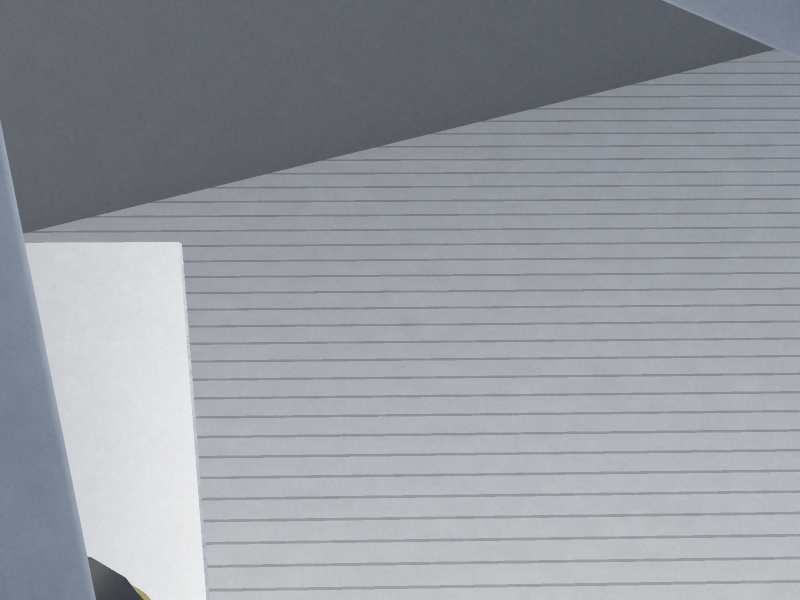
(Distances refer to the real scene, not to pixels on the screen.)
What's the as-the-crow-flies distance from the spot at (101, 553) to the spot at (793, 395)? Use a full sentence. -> Between the spot at (101, 553) and the spot at (793, 395), the distance is 2.39 meters.
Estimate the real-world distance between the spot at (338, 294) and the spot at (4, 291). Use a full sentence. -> The distance of the spot at (338, 294) from the spot at (4, 291) is about 3.09 meters.
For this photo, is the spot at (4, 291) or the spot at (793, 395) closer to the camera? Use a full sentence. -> Weighing the spot at (4, 291) against the spot at (793, 395) for camera distance, the nearer is the spot at (4, 291).
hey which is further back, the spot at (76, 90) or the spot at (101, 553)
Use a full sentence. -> In this photo, of the spot at (76, 90) and the spot at (101, 553), the more distant one is the spot at (76, 90).
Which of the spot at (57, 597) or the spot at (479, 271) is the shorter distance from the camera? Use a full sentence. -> Of the spot at (57, 597) and the spot at (479, 271), nearest the camera position is the spot at (57, 597).
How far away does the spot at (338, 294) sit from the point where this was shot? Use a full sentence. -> The z-distance from the camera to the spot at (338, 294) is 4.43 meters.
